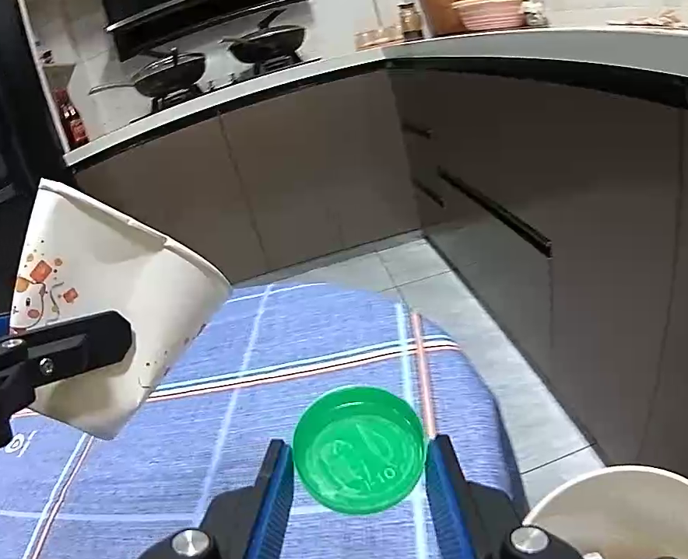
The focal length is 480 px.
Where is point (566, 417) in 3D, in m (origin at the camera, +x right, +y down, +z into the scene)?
(0.504, 0.304, 0.971)

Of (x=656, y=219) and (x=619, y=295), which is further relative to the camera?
(x=619, y=295)

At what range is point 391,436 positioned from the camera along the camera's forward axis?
0.412 feet

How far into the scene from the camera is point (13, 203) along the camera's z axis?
1.54m

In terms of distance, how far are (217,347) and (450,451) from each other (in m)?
0.42

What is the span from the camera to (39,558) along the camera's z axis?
0.914 ft

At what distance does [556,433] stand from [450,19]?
1.58 m

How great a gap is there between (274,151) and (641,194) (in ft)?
4.58

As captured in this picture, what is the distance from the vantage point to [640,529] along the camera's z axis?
1.130 feet

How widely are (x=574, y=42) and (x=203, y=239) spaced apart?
1546mm

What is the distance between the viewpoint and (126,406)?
0.17 meters

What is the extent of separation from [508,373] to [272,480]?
116.4 centimetres

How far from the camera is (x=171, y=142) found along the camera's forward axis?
1643 mm

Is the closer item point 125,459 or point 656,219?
point 125,459

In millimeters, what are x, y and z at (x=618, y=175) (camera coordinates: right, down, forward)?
(374, -153, 574)

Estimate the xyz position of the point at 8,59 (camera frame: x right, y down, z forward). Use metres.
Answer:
(-1.235, -0.848, 1.309)

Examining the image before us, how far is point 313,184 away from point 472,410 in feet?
5.11

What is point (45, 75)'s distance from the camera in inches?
58.36

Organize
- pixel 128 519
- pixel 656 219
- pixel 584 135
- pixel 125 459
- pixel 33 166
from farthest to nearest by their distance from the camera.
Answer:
pixel 33 166, pixel 584 135, pixel 656 219, pixel 125 459, pixel 128 519

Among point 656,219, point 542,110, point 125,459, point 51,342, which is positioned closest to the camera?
point 51,342

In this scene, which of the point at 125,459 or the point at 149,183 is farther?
the point at 149,183

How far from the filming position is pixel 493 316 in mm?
1341

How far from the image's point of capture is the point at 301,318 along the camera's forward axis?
0.50m
